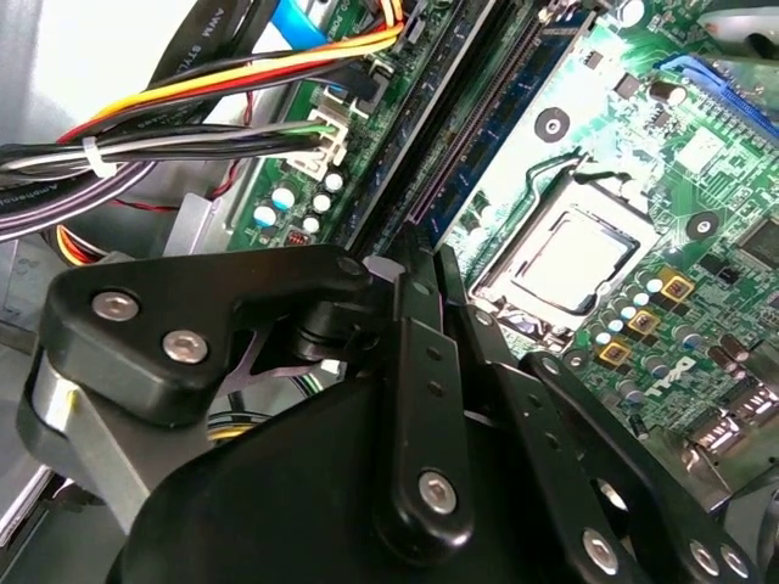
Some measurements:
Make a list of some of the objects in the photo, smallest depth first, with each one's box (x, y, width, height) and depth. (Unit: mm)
1. blue cable: [271, 0, 58, 50]; 113 mm
2. white cable tie: [82, 136, 37, 43]; 114 mm
3. cylindrical capacitor: [649, 80, 39, 26]; 148 mm
4. cylindrical capacitor: [323, 170, 23, 23]; 160 mm
5. cylindrical capacitor: [312, 193, 20, 21]; 164 mm
6. cylindrical capacitor: [271, 184, 25, 28]; 166 mm
7. cylindrical capacitor: [302, 215, 18, 20]; 168 mm
8. cylindrical capacitor: [253, 204, 25, 24]; 170 mm
9. cylindrical capacitor: [637, 270, 26, 23]; 190 mm
10. cylindrical capacitor: [624, 285, 26, 22]; 191 mm
11. cylindrical capacitor: [612, 298, 26, 22]; 193 mm
12. cylindrical capacitor: [601, 309, 23, 24]; 197 mm
13. cylindrical capacitor: [589, 324, 23, 22]; 199 mm
14. cylindrical capacitor: [673, 325, 31, 25]; 206 mm
15. cylindrical capacitor: [719, 333, 31, 30]; 209 mm
16. cylindrical capacitor: [707, 346, 31, 28]; 212 mm
17. cylindrical capacitor: [643, 355, 28, 25]; 213 mm
18. cylindrical capacitor: [617, 380, 29, 28]; 220 mm
19. cylindrical capacitor: [628, 414, 22, 28]; 231 mm

